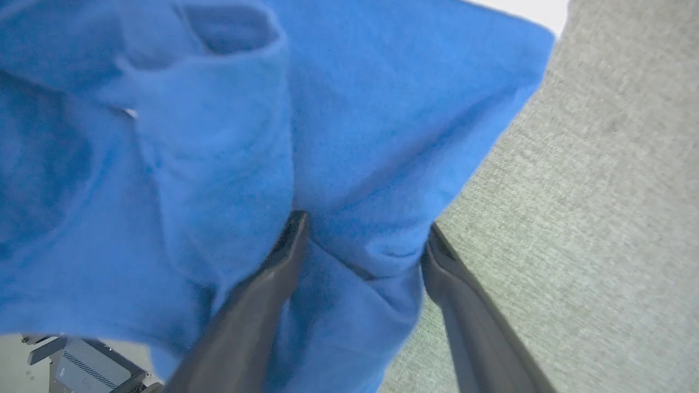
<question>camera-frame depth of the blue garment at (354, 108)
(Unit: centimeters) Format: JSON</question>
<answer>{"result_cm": 9.1}</answer>
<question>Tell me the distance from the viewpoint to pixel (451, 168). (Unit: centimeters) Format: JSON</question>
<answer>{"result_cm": 9.0}</answer>
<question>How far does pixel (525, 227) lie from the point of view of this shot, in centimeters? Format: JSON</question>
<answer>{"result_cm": 9.7}</answer>
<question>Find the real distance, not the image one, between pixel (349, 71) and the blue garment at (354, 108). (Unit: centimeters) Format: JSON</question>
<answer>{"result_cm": 1.2}</answer>
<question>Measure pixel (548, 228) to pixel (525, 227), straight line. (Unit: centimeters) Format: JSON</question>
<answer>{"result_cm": 0.8}</answer>
